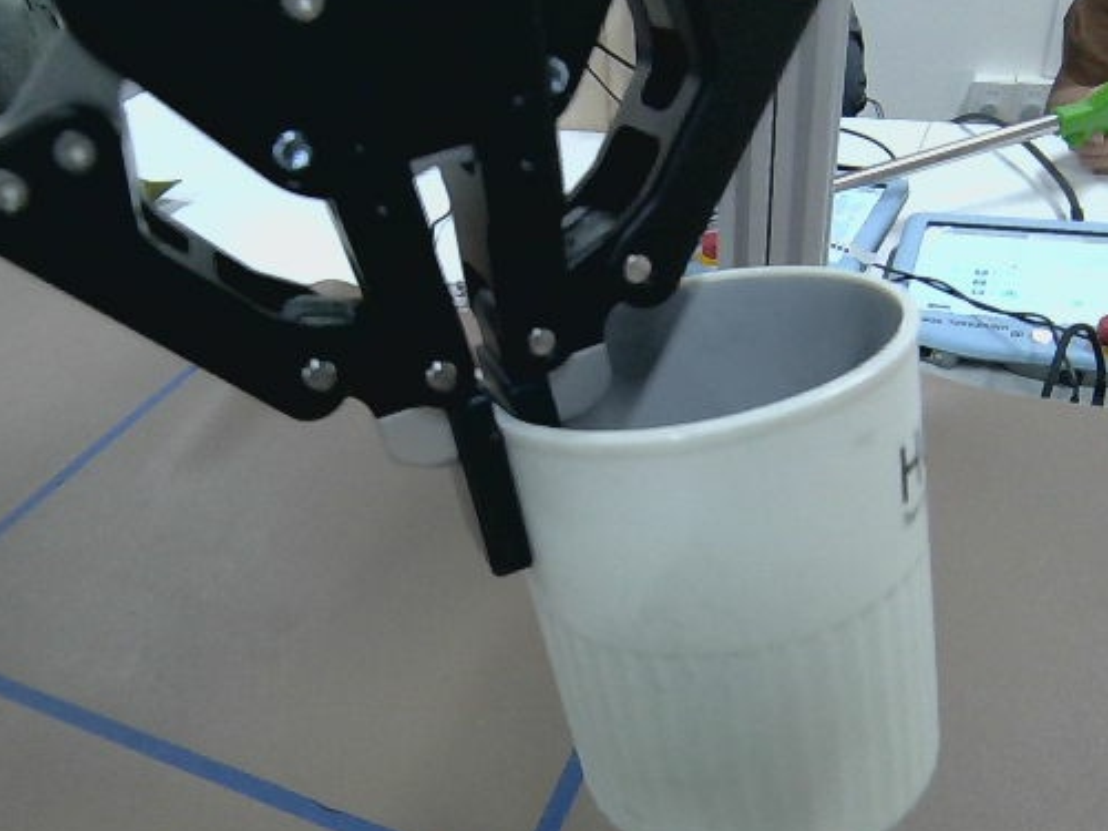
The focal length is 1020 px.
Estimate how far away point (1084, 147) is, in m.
1.033
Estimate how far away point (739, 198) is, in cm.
58.9
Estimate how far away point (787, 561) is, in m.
0.175
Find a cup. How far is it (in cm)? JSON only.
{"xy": [730, 521], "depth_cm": 17.0}
